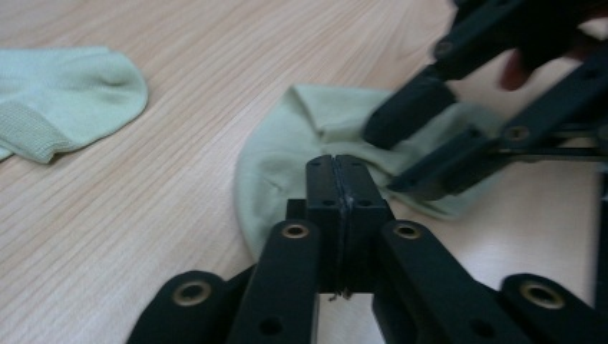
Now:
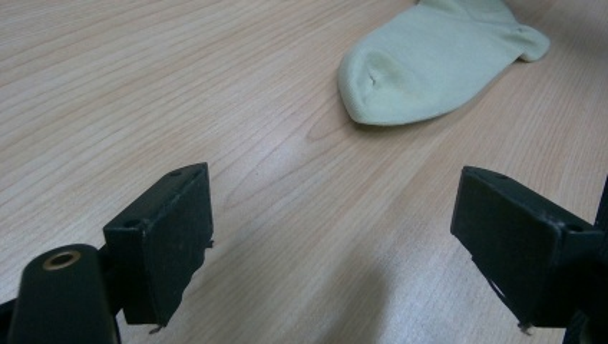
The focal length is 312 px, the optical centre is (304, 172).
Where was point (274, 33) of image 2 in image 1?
[173, 147]
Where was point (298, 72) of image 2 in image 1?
[202, 198]
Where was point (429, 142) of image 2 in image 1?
hidden
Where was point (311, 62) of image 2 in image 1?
[218, 178]
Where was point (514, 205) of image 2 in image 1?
on the gripper
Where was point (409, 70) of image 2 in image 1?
hidden
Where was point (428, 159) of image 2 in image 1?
hidden
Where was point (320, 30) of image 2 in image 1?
[229, 127]
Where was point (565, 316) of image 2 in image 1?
on the gripper
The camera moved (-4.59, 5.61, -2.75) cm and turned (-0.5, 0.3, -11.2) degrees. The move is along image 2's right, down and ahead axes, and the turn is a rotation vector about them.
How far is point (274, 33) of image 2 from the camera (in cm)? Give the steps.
Same point in image 1: (173, 147)
Lens distortion: small
Corrected for the turn = (173, 147) rotated by (0.5, -0.3, 11.2) degrees = (179, 119)
Parallax in x = 179 - 274 = -95 px
Pixels from centre = 179 - 304 = -125 px
Depth = (focal length * move right - pixels from centre * move ahead) / parallax = (312 * (-4.59) - (-125) * (-2.75)) / (-95) = (-1432.08 - 343.75) / (-95) = -1775.83 / (-95) = 18.7 cm
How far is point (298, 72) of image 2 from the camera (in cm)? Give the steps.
Same point in image 1: (202, 198)
Lens distortion: small
Corrected for the turn = (202, 198) rotated by (0.5, -0.3, 11.2) degrees = (197, 175)
Parallax in y = 175 - 72 = 103 px
Pixels from centre = 175 - 172 = 3 px
Depth = (focal length * move down - pixels from centre * move ahead) / parallax = (312 * 5.61 - 3 * (-2.75)) / 103 = (1750.32 - (-8.25)) / 103 = 1758.57 / 103 = 17.1 cm
